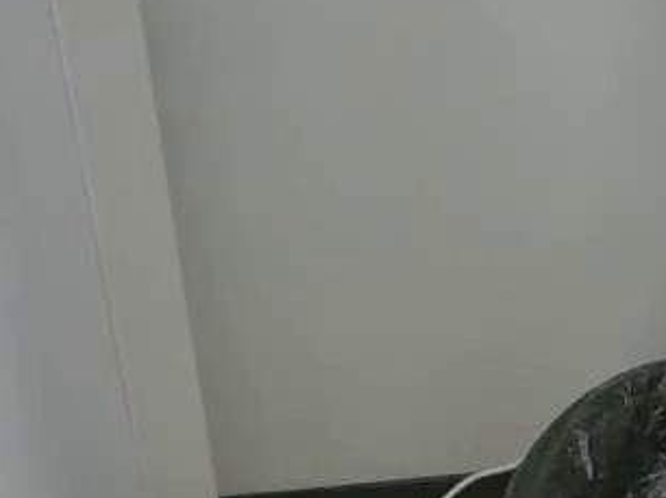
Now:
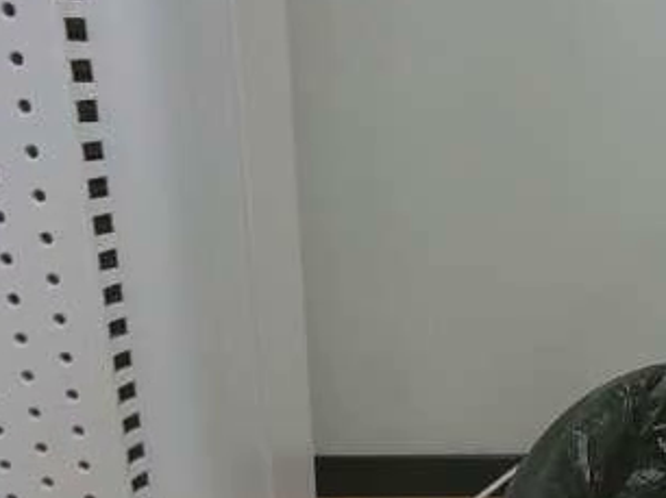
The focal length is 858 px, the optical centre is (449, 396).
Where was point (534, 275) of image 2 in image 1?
[454, 284]
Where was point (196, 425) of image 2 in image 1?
out of view
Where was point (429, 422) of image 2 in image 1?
[357, 449]
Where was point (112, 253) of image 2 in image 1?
out of view
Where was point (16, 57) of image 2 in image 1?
out of view
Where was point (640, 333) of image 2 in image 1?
[571, 337]
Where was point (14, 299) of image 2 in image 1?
out of view
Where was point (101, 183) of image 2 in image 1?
out of view
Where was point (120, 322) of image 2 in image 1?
out of view
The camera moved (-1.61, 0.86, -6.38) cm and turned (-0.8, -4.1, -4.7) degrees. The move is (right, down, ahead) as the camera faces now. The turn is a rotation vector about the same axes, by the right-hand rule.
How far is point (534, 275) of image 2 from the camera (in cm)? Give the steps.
In image 1: (454, 284)
Lens distortion: small
With the camera's turn undone = (454, 284) rotated by (0.8, 4.1, 4.7) degrees = (525, 275)
Parallax in x = 525 - 534 = -9 px, too small to triangulate
Estimated depth ≈ 101.1 cm
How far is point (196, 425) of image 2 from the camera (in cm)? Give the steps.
In image 1: out of view, so can't triangulate
Estimated depth ≈ 37.8 cm
